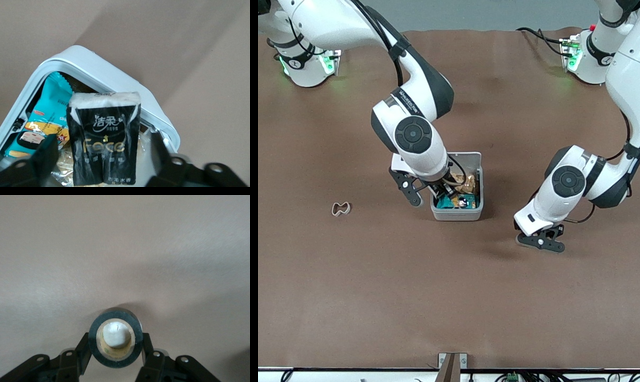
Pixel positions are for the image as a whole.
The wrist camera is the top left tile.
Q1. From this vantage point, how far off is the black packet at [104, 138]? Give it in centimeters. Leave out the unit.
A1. 14

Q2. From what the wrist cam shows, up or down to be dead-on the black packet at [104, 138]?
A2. up

